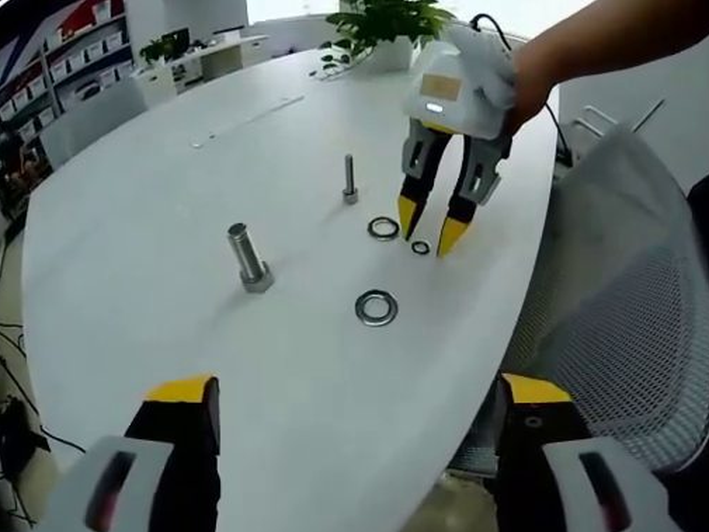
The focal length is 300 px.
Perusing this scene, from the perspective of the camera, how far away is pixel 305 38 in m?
2.801

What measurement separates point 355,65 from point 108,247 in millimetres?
890

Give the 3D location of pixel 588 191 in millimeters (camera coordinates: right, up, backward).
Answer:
(319, 96, -301)

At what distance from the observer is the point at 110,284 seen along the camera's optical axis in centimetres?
26.8

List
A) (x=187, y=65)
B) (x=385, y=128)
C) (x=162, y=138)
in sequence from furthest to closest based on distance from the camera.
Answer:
(x=187, y=65), (x=162, y=138), (x=385, y=128)

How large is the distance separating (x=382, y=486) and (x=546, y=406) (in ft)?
0.449

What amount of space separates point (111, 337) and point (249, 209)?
0.737 feet

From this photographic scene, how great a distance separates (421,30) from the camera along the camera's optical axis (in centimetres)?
69.0

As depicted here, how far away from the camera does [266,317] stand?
248 millimetres

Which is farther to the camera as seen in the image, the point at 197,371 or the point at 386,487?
the point at 197,371

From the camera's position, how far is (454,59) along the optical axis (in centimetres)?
14.4

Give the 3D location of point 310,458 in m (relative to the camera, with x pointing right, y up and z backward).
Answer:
(-0.029, -0.133, -0.173)

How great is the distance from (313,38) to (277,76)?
9.435 ft

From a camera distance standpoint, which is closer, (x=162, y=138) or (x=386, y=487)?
(x=386, y=487)

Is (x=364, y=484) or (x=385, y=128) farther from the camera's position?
(x=385, y=128)

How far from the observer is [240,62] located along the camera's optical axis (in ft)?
7.835

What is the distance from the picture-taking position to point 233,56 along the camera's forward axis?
232.9cm

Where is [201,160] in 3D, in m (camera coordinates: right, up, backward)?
(-0.266, 0.181, -0.445)

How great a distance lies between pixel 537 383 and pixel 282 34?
4.152 metres

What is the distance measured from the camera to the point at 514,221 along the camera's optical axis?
1.092 ft

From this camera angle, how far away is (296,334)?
0.782 feet

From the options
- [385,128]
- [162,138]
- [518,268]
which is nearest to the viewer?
[518,268]

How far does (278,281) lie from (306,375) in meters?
0.098
